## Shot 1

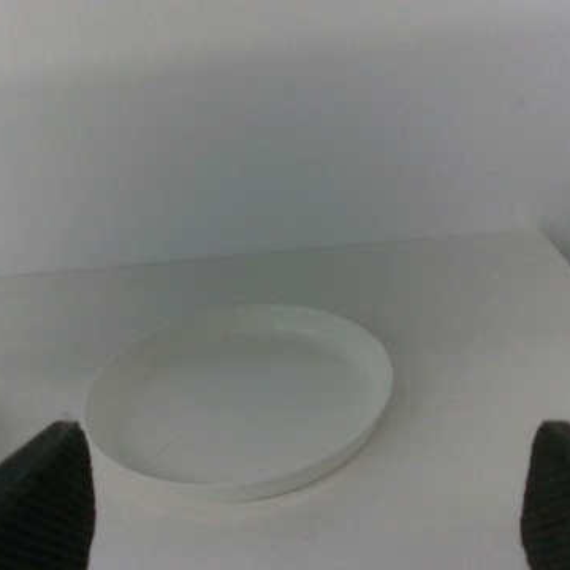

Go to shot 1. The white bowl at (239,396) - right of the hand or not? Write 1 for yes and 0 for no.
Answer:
0
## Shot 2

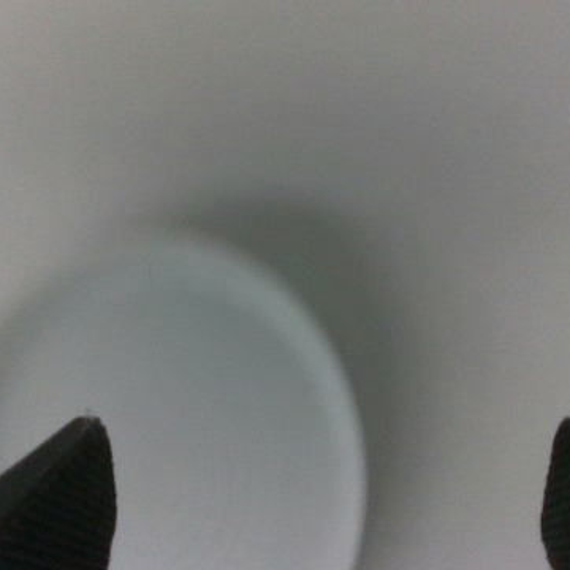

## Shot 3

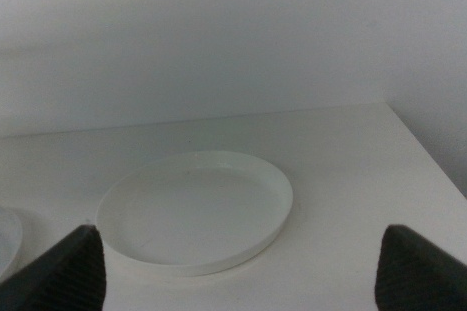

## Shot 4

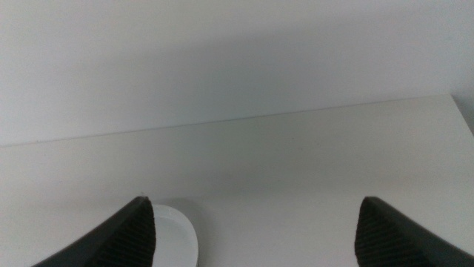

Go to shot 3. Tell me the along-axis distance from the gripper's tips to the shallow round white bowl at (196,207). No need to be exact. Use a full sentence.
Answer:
The forward distance from the fingertips along the tool axis to the shallow round white bowl at (196,207) is 12 inches.
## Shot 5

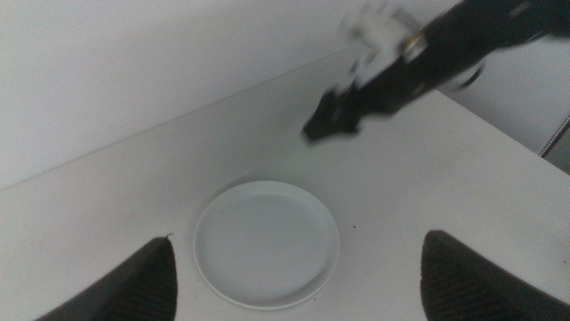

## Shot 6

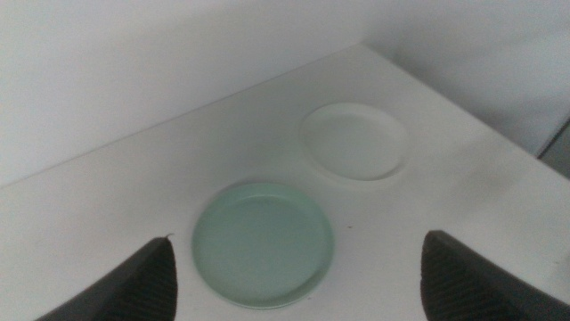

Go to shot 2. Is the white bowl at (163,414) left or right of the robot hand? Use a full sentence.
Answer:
To line up with the white bowl at (163,414), the gripper must shift left.
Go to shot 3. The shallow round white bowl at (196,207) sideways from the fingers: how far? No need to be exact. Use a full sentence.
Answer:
The left/right displacement of the shallow round white bowl at (196,207) relative to the tool tip is 1 inch left.
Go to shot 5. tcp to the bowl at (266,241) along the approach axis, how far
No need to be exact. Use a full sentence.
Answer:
Moving straight along its axis, the tool tip reaches the level of the bowl at (266,241) after 15 inches.
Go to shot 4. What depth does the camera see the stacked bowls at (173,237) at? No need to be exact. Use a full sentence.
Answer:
The stacked bowls at (173,237) have a depth from the camera of 20 inches.
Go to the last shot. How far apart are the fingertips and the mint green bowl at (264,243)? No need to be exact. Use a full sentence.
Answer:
The distance separating the mint green bowl at (264,243) from the fingertips is 17 inches.
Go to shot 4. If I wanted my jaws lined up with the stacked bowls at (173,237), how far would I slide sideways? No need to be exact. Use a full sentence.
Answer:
For the fingers to line up with the stacked bowls at (173,237), the hand should shift 4 inches left.
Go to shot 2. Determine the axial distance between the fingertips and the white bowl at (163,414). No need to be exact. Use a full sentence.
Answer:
The forward offset of the white bowl at (163,414) from the gripper's fingertips along the tool axis is 6 inches.
